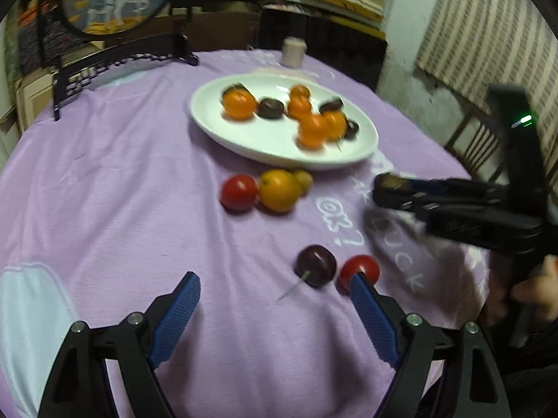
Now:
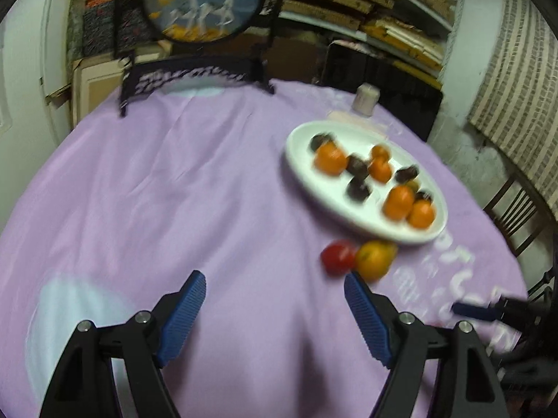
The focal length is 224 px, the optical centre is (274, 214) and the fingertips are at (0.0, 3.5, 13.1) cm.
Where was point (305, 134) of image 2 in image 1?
[215, 89]
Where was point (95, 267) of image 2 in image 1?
[33, 250]
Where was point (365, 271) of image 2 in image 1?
[271, 197]
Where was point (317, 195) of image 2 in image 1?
[220, 137]
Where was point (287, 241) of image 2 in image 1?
[191, 186]
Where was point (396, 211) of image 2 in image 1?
[313, 138]
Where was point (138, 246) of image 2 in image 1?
[64, 222]
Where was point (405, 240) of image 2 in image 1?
[323, 165]
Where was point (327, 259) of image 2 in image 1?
[227, 195]
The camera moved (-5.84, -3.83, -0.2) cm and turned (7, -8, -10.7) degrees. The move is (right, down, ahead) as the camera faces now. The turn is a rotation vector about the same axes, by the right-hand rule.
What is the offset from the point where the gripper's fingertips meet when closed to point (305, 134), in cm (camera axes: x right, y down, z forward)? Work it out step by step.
In image 1: (215, 89)
Lens distortion: too large to triangulate
Depth by eye ≈ 32.1 cm
Right of the camera ≈ 4.7 cm
Down from the camera ≈ -12.0 cm
Offset = (right, down, depth) - fingertips = (4.7, -12.0, 32.1) - (0.0, 3.5, 13.1) = (4.7, -15.5, 19.0) cm
If I closed now, would that point be between the fingertips? no
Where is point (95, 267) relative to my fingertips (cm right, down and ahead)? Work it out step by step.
In image 1: (33, 250)
Lens distortion: too large to triangulate
Depth by eye ≈ 14.4 cm
Right of the camera ≈ -15.6 cm
Down from the camera ≈ 4.7 cm
Offset = (right, down, depth) - fingertips = (-15.6, 4.7, 14.4) - (0.0, 3.5, 13.1) = (-15.6, 1.2, 1.3) cm
If I closed now, would that point be between the fingertips? no
